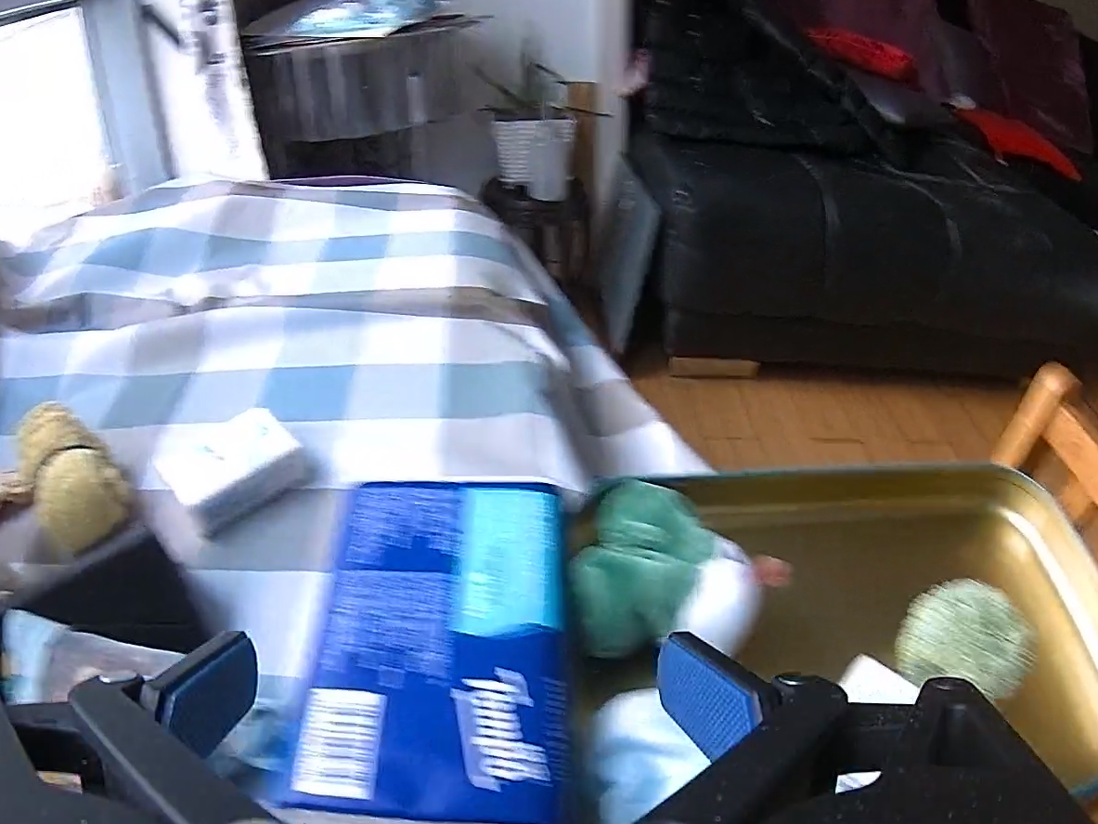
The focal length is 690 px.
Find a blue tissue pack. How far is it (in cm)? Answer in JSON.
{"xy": [445, 629], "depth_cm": 24.2}
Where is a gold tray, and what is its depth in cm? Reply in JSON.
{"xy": [1049, 516], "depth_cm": 28.8}
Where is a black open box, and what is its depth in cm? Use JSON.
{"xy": [101, 593], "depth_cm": 27.7}
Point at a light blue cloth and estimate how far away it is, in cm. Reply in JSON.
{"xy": [638, 758], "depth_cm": 21.9}
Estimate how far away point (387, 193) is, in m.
0.720
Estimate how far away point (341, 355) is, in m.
0.483
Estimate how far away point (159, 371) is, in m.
0.482
